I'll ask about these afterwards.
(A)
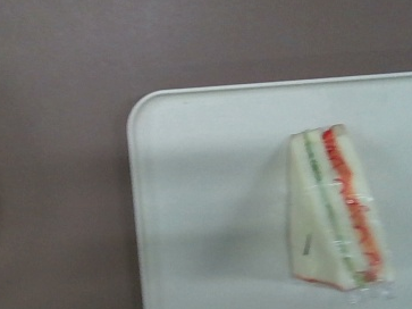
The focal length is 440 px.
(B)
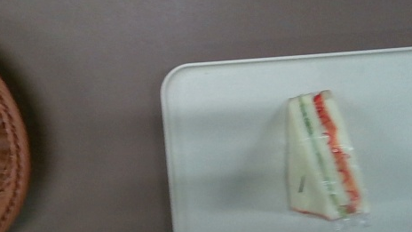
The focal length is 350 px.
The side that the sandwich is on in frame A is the right.
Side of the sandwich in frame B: right.
